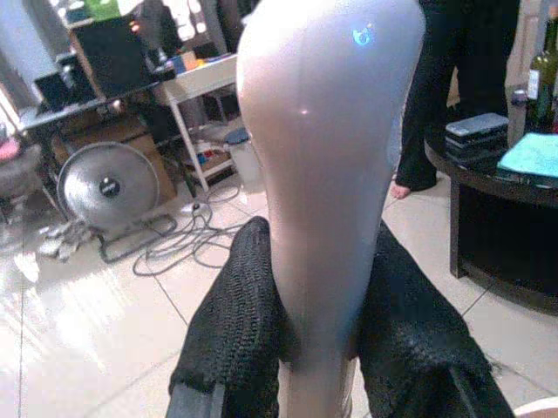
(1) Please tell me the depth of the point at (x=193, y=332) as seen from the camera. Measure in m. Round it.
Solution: Maybe 0.06 m.
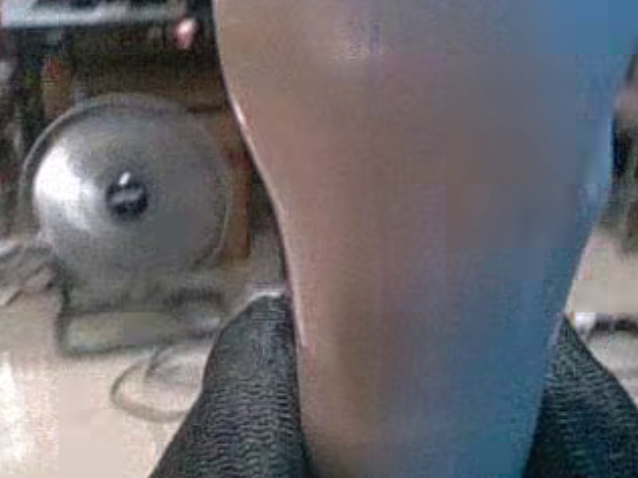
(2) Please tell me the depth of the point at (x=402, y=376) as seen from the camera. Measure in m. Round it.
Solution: Maybe 0.06 m.
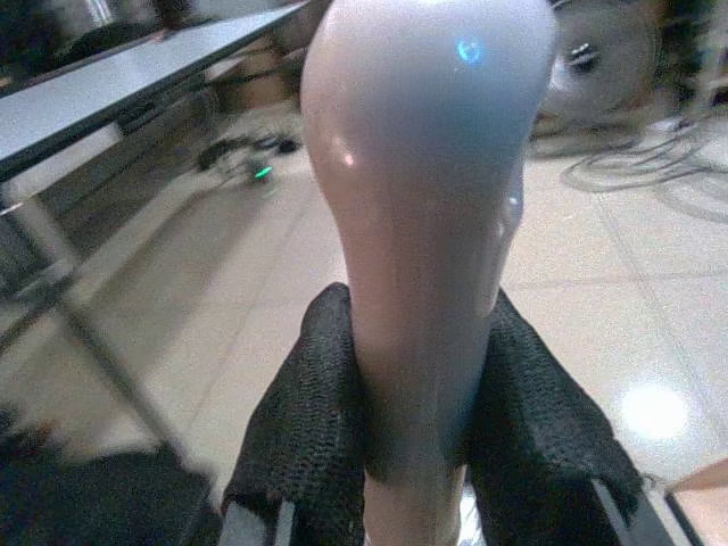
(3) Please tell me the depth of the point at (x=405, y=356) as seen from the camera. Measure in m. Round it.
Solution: Maybe 0.06 m.
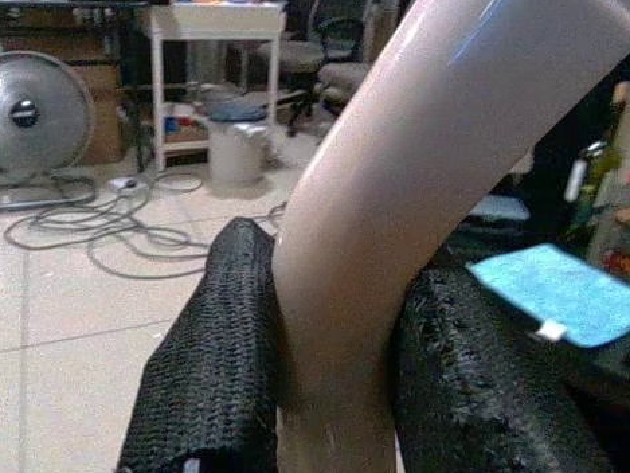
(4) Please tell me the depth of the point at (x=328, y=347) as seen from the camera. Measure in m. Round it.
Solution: Maybe 0.08 m.
